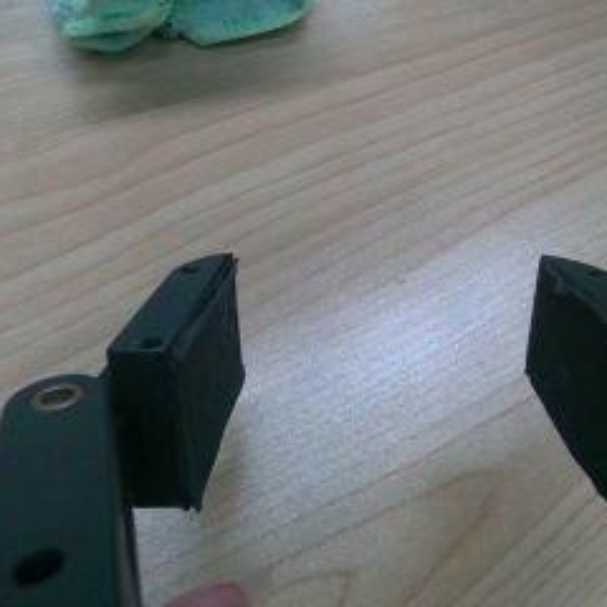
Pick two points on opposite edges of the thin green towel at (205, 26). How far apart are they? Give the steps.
True size: about 7.2 cm
Edge pixels: (59, 26), (284, 26)
Apparent size = 284 - 59 = 225 px
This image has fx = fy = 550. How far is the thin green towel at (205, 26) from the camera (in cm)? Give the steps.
Distance = focal length * true size / apparent size = 550 * 7.2 / 225 = 17.6 cm
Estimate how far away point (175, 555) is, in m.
0.106
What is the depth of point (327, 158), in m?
0.169
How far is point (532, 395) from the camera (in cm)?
13.5
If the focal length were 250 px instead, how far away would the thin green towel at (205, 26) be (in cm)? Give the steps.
Distance = focal length * true size / apparent size = 250 * 7.2 / 225 = 8.0 cm
